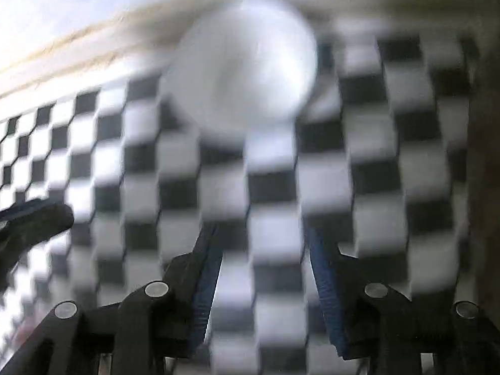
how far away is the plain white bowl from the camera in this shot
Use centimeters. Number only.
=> 23
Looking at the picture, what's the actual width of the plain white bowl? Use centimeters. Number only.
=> 12
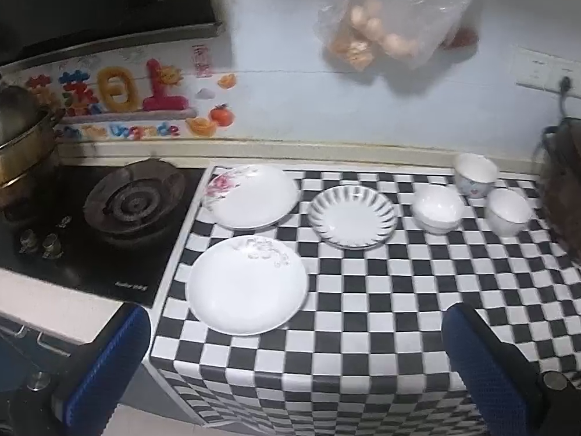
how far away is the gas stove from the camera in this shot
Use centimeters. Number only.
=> 65
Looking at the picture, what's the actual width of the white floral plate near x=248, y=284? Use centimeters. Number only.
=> 22
